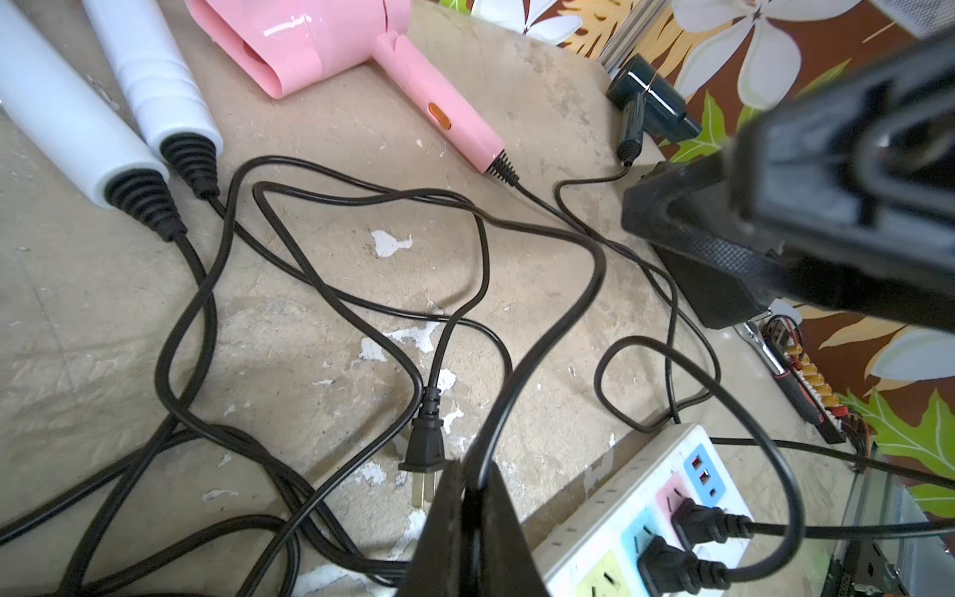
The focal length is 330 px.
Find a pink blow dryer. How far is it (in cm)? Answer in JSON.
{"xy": [293, 42], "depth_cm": 21.8}
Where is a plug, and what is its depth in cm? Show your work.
Pixel: (426, 461)
Edges: (408, 443), (444, 453)
Size in pixels = √((444 - 408)² + (453 - 443)²) = 37 px
True size ≈ 1.9 cm
Distance from the camera = focal length × true size / size in pixels = 330 × 1.9 / 37 = 16.9 cm
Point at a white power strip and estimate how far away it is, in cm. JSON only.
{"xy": [585, 560], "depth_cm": 17.6}
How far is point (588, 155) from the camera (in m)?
0.448
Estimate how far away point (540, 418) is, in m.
0.236
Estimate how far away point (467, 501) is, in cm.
8.0
